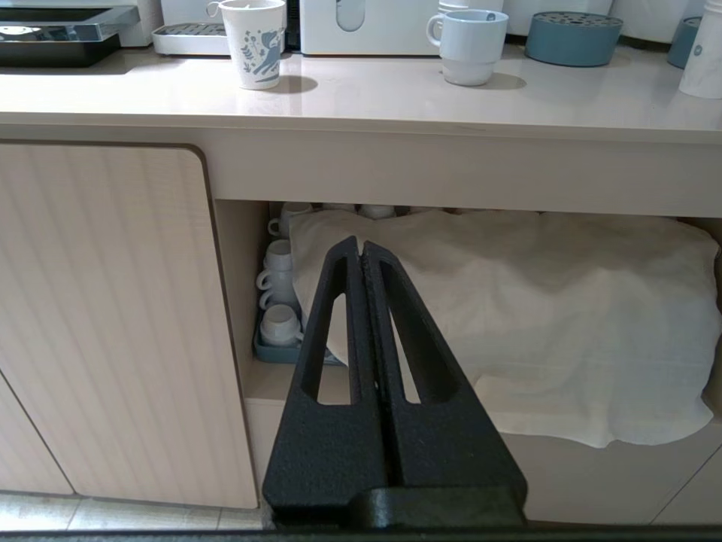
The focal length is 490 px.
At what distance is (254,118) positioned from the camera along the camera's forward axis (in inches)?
20.34

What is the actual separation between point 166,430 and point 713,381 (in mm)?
952

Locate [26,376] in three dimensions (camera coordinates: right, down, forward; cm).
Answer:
(-56.0, 17.7, 77.2)

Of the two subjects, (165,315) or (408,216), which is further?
(408,216)

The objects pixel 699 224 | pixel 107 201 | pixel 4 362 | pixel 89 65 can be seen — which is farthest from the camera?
pixel 699 224

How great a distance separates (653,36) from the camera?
77.1 centimetres

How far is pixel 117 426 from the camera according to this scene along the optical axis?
852mm

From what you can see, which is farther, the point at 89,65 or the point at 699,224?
the point at 699,224

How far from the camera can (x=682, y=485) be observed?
95.9 centimetres

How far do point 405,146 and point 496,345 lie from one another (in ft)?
1.405

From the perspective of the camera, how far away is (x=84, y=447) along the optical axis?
2.956ft

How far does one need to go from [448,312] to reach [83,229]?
55.4 centimetres

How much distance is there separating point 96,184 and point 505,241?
2.058 ft

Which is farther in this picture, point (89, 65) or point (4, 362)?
point (4, 362)

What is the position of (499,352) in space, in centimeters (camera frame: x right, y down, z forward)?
(22.9, 13.6, 83.9)

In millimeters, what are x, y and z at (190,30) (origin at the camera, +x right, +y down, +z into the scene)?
(-249, -352, 700)

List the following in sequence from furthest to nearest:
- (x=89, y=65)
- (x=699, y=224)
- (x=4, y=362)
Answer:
(x=699, y=224) > (x=4, y=362) > (x=89, y=65)

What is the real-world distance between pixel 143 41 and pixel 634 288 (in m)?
0.846

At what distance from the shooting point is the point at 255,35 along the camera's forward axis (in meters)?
0.541

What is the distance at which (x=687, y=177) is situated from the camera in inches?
22.29

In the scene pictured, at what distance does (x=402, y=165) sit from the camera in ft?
1.822

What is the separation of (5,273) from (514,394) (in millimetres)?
797

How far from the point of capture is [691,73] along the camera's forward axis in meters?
0.608
